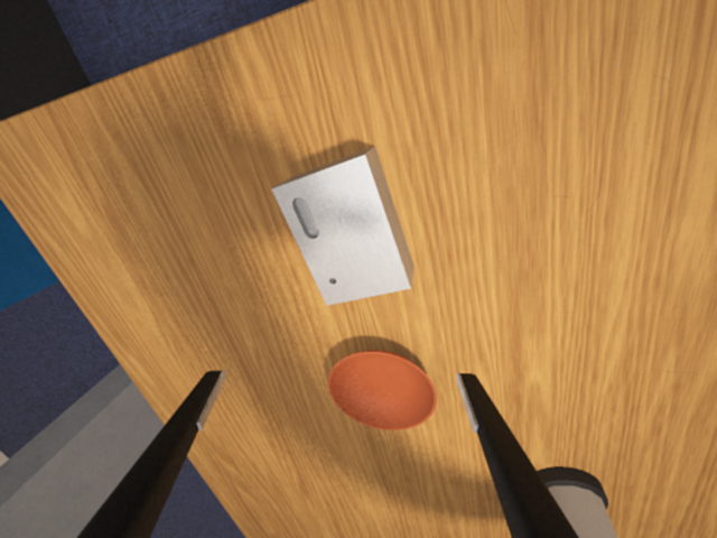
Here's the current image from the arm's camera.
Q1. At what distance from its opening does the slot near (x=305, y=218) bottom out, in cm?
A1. About 0.8 centimeters

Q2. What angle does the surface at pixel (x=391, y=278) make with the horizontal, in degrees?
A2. About 0°

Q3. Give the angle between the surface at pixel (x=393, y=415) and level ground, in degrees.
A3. About 44°

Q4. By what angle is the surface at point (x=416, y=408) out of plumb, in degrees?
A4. About 45°

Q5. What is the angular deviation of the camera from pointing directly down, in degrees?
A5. About 31°

